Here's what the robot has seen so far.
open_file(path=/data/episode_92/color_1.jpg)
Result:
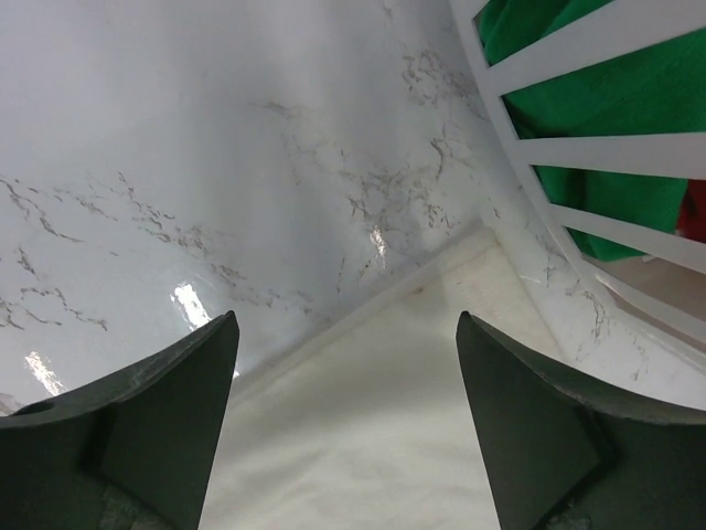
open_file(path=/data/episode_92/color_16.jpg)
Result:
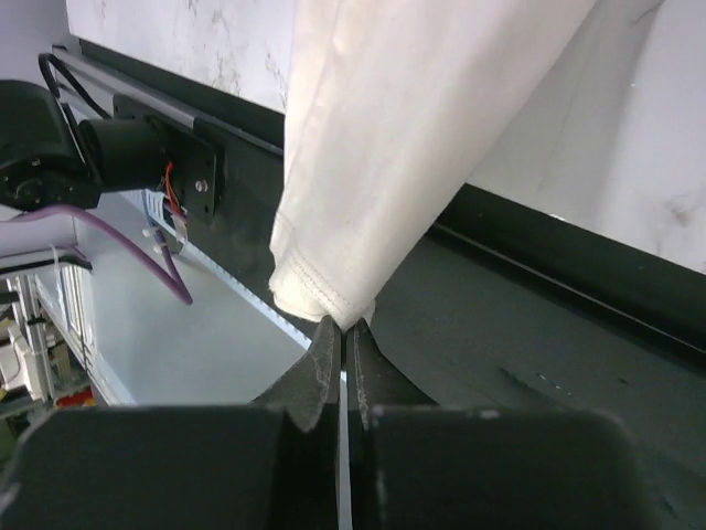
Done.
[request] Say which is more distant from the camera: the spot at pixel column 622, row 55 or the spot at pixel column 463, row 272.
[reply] the spot at pixel column 463, row 272
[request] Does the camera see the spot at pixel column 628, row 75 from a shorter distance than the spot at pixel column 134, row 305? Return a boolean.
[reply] true
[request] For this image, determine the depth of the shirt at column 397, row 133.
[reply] 15.2 centimeters
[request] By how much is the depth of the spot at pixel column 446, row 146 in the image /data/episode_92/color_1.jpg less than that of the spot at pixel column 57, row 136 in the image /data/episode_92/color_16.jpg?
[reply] 15.0 centimeters
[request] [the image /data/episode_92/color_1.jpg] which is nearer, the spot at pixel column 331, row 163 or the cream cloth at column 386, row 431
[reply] the spot at pixel column 331, row 163
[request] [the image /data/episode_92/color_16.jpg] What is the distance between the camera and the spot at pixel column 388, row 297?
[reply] 25.7 centimeters
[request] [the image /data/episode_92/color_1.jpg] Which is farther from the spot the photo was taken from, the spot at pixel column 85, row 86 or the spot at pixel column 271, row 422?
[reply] the spot at pixel column 271, row 422
